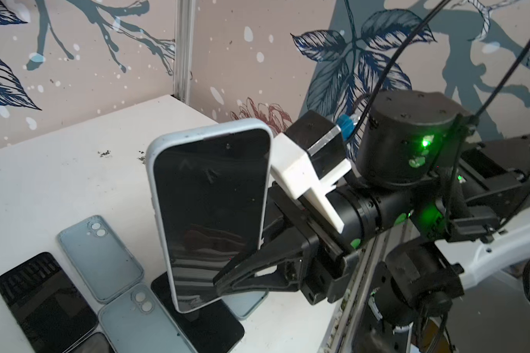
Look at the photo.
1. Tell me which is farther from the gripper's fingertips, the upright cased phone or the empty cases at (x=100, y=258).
empty cases
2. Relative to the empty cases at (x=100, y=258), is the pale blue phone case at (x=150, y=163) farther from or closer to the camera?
closer
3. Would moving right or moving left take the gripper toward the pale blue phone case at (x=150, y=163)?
left
